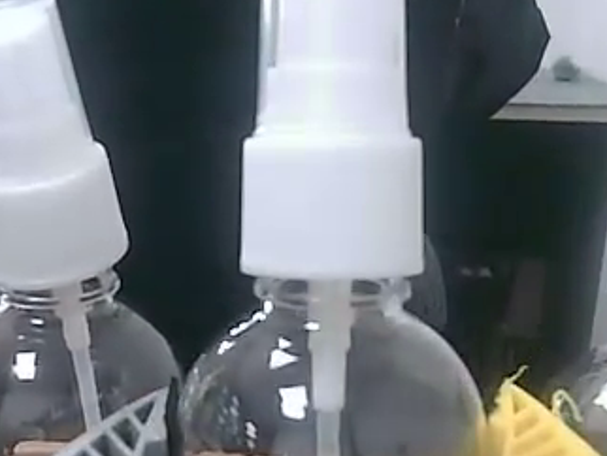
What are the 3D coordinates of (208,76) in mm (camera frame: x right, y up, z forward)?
(-47, 75, 428)

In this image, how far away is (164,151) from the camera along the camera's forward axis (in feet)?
1.46

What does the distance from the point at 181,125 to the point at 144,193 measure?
0.04 meters

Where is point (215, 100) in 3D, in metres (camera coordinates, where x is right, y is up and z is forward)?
(-0.044, 0.064, 0.435)

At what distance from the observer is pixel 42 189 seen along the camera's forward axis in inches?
5.01

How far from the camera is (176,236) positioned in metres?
0.47

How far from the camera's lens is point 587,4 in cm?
144.3

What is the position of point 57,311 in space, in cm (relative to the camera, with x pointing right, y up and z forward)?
(-3.9, -1.3, 13.5)

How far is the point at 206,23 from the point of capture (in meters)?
0.41

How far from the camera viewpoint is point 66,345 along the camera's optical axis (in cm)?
13.6

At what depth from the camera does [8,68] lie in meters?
0.12

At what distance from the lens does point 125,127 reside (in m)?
0.44

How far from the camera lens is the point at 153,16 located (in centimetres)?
40.5
